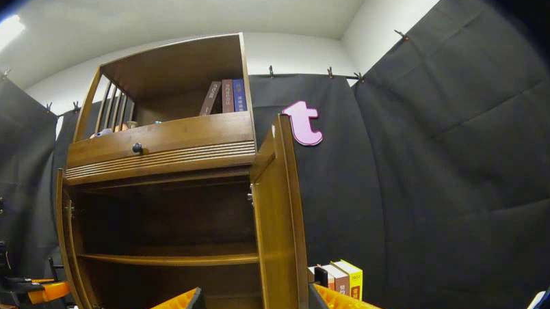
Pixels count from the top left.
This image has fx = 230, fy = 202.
### Please give distance of the point at (324, 126) from the point at (280, 178). I need it in cm. Just the number.
104.5

### Give the depth of the point at (240, 191) relative to the camera. I need it in cm. Just the number.
90.5

### I want to know how far the point at (280, 178) is from the camera. I need it in cm. Just the number.
23.3

